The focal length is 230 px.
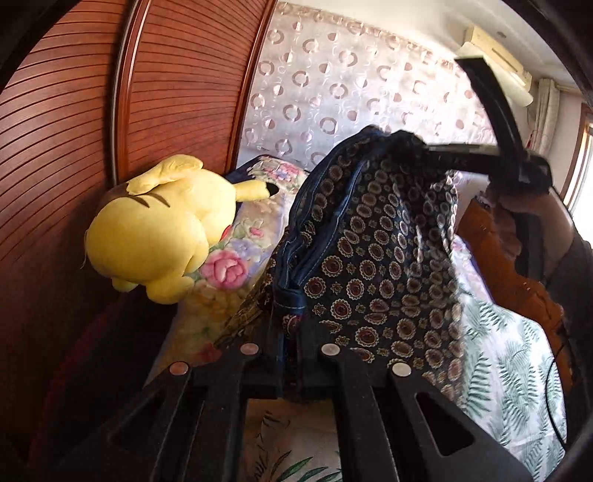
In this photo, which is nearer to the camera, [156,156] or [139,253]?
[139,253]

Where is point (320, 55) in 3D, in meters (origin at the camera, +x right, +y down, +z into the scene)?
(0.236, -1.564, 1.346)

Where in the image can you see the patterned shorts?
(370, 267)

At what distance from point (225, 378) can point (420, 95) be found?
2.156m

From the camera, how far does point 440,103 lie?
1.338 metres

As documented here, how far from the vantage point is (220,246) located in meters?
0.563

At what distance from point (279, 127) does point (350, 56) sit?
89.4 cm

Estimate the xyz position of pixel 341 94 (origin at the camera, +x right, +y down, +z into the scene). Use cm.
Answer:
(40.7, -125.3, 151.7)

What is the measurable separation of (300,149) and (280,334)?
6.501 ft

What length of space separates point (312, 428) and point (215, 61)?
91.6 cm

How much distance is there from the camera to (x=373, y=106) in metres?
1.525

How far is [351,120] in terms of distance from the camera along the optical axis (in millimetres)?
1628

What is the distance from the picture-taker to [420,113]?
1450 mm

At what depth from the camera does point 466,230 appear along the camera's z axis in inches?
69.24

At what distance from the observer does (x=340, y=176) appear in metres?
0.165

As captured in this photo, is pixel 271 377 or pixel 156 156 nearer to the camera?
pixel 271 377

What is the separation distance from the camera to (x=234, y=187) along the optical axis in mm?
589

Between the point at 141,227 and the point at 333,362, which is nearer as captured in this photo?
the point at 333,362
